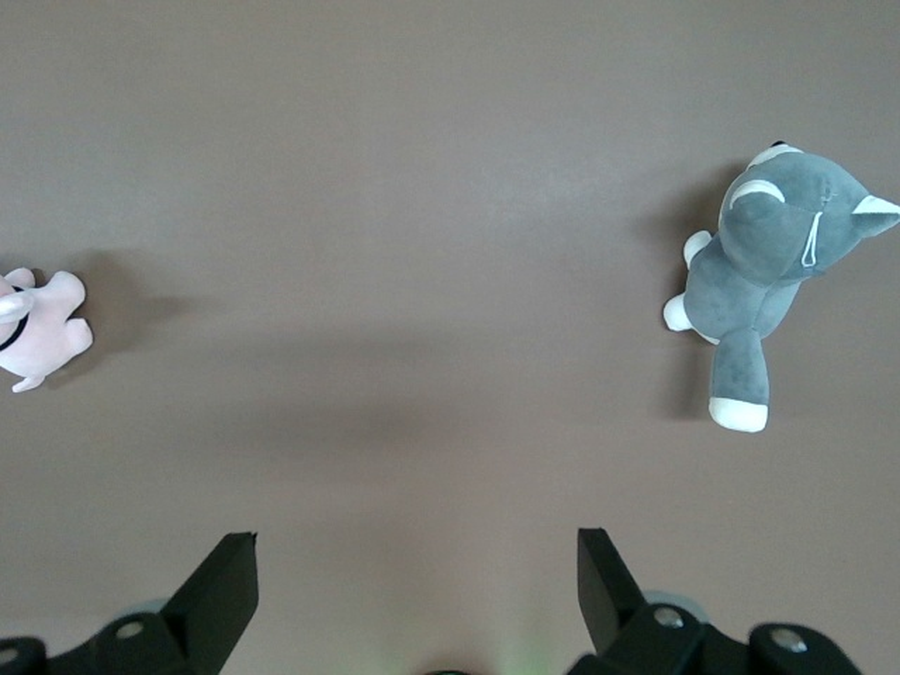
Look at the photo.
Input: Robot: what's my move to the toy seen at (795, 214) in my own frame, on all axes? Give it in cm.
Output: right by 30.0, up by 13.0 and forward by 30.2
